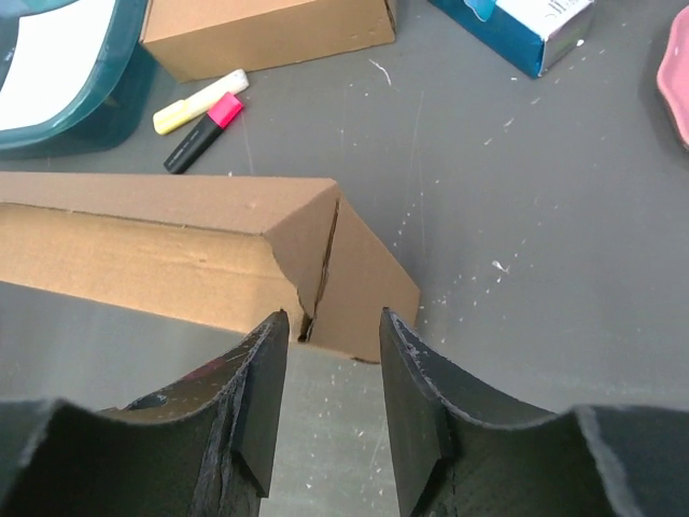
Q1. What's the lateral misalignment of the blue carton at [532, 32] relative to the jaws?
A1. Right by 14.7 cm.

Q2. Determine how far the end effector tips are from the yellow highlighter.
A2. Approximately 39.6 cm.

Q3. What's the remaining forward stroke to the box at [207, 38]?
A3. Approximately 36.3 cm.

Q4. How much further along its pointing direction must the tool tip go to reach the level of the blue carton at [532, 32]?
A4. Approximately 25.6 cm.

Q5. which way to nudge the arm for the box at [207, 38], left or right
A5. Left.

